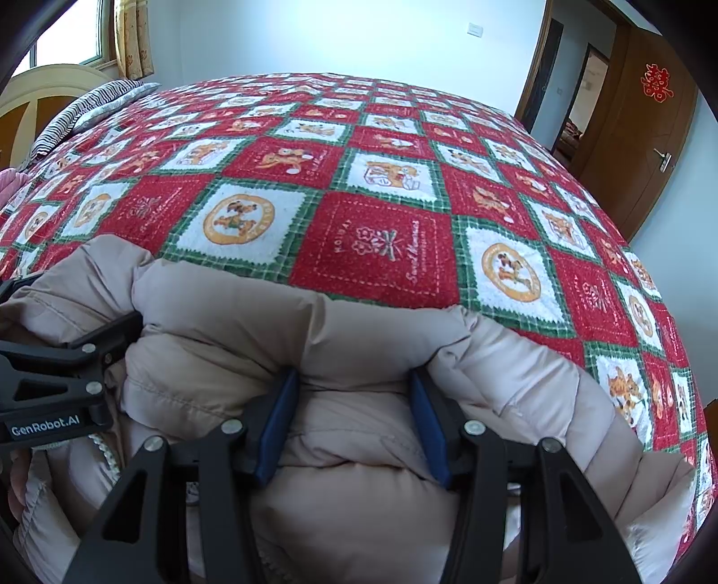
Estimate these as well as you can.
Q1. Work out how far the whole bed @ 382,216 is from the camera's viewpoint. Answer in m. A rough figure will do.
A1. 0.18 m.

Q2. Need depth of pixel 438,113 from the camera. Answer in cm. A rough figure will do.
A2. 41 cm.

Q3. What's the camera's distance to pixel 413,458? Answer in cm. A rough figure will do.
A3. 9 cm.

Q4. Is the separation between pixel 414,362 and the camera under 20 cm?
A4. Yep.

